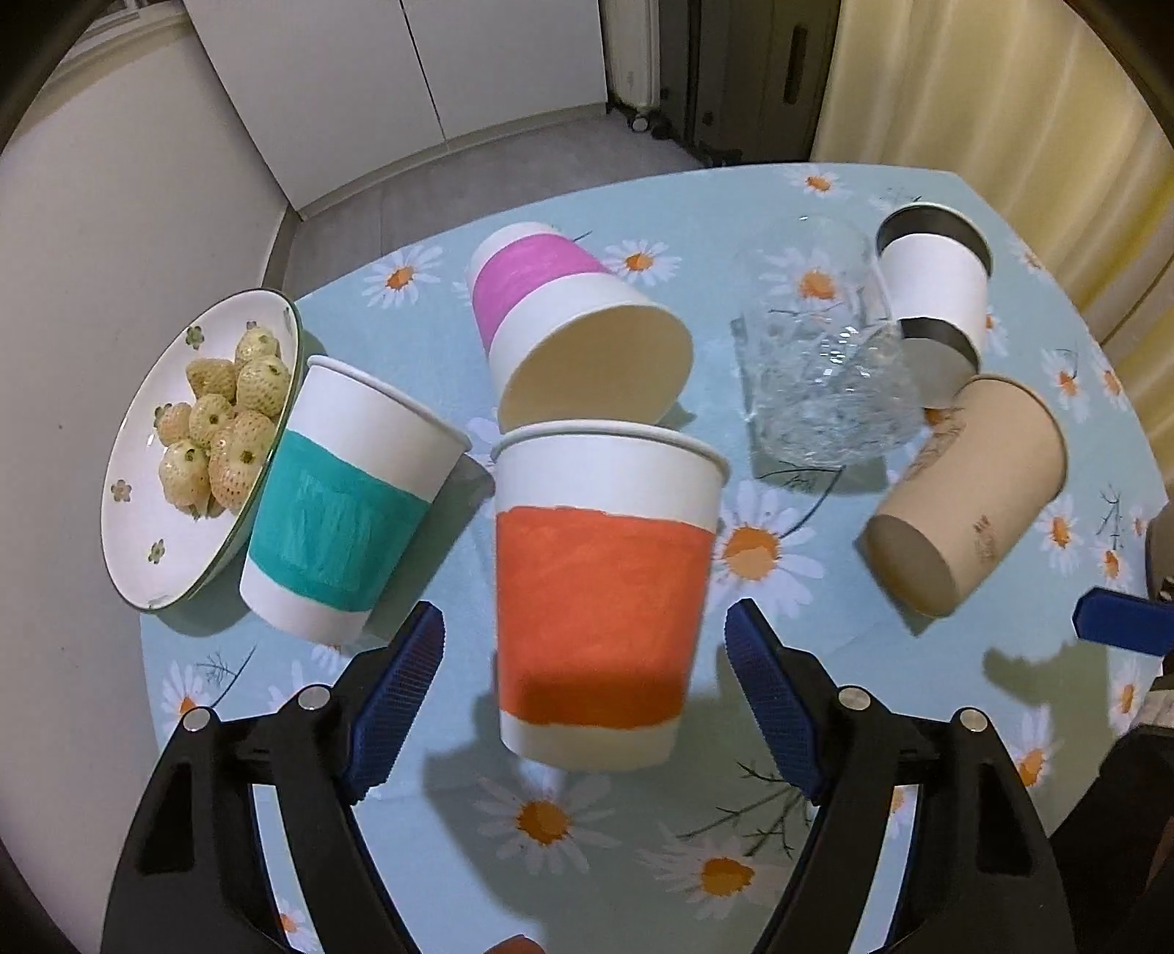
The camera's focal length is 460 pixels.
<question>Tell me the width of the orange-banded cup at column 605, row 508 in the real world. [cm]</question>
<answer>5.8 centimetres</answer>
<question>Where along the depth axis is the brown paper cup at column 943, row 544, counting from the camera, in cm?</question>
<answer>11.4 centimetres</answer>
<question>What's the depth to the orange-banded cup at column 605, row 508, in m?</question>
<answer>0.112 metres</answer>
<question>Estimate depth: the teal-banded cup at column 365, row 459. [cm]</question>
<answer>13.1 centimetres</answer>
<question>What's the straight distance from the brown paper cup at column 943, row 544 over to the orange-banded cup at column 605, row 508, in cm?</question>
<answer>11.2 centimetres</answer>
